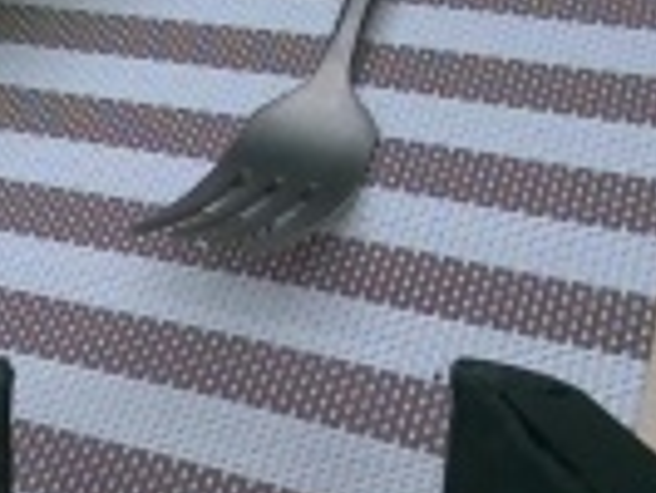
Operator: depth from camera for point x=559, y=337
A. 16.4 cm
B. 24.1 cm
C. 11.1 cm
D. 7.6 cm
Robot: A
Operator: For this image, is point x=495, y=465 less than 20 cm away from the camera?
A. No
B. Yes
Robot: B
Operator: Give me the depth of the fork at x=328, y=96.
A. 10.9 cm
B. 19.5 cm
C. 6.1 cm
Robot: B
Operator: I'm trying to figure out if point x=584, y=105 or point x=110, y=465 is closer to the camera. Which?
A. point x=584, y=105
B. point x=110, y=465
Robot: B
Operator: How far would I have to move to get from point x=643, y=150 to the fork at x=328, y=96 in a straight line?
A. 8.6 cm
B. 5.2 cm
Robot: B
Operator: What's the distance from my viewpoint to point x=643, y=150?
A. 30.8 cm
B. 18.6 cm
Robot: B
